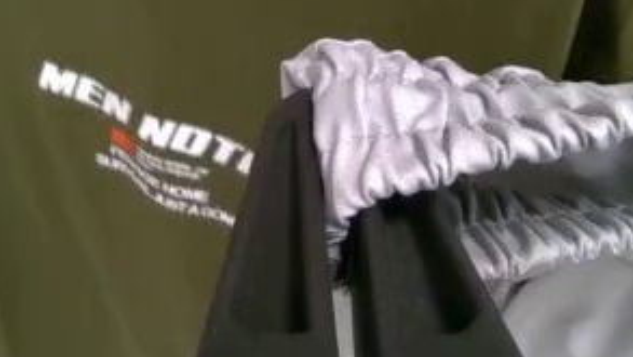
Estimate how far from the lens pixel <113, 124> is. Approximately 34 cm.
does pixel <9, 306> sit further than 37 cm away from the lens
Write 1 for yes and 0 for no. 1
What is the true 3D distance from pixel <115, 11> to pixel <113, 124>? Approximately 7 cm.
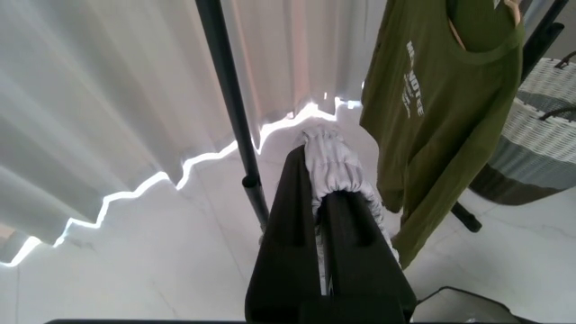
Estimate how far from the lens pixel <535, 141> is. Approximately 90 cm.
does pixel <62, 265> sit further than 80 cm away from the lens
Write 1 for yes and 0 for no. 1
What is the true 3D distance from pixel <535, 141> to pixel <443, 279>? Approximately 55 cm.
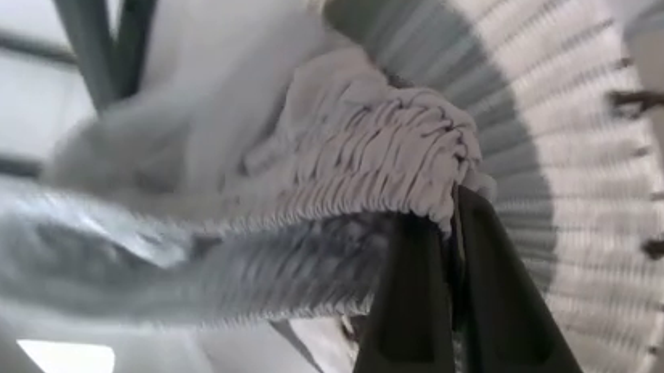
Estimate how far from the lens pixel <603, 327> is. Approximately 45 cm.
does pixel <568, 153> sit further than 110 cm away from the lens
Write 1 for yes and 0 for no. 0
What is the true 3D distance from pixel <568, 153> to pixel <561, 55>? Approximately 10 cm.
